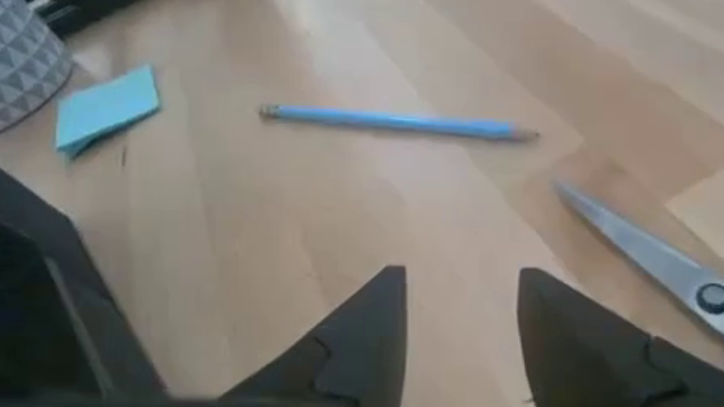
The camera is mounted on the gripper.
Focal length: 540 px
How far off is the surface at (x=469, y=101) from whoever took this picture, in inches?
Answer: About 11.5 inches.
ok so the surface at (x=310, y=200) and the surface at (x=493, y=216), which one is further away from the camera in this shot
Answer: The surface at (x=310, y=200).
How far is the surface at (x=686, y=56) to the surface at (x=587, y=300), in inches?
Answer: About 8.9 inches.
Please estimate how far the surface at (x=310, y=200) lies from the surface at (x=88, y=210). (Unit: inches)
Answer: About 6.6 inches.
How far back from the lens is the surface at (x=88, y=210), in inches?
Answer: About 14.4 inches.
